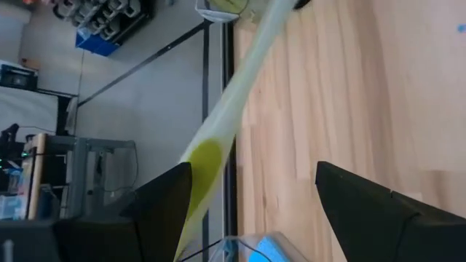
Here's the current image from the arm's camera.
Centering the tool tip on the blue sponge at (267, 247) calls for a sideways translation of 4.3 centimetres right.
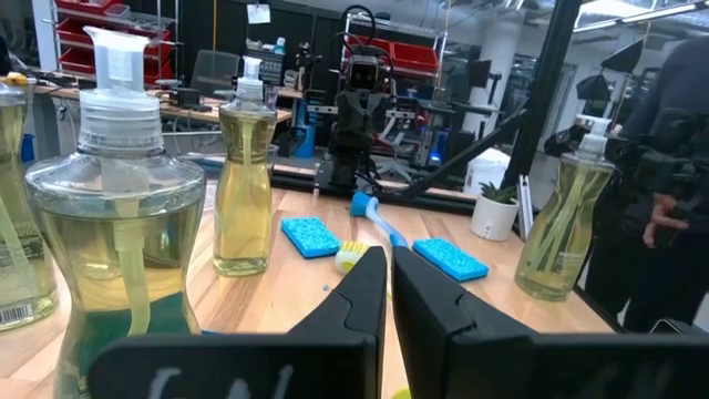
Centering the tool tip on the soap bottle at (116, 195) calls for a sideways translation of 9.6 centimetres left.
